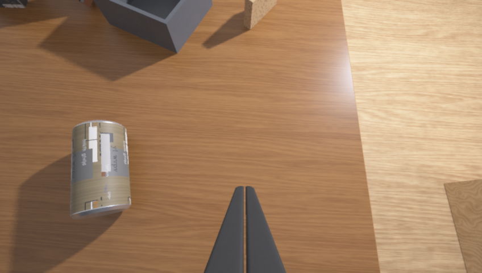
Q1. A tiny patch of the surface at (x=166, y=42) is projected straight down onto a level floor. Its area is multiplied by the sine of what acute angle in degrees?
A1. 0°

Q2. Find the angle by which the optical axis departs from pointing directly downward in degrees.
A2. 19°

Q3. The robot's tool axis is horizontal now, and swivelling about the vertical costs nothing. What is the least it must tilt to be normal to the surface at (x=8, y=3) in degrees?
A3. 0°

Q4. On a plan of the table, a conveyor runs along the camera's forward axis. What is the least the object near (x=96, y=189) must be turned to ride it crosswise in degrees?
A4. 77°

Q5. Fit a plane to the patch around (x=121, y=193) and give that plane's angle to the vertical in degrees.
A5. 19°

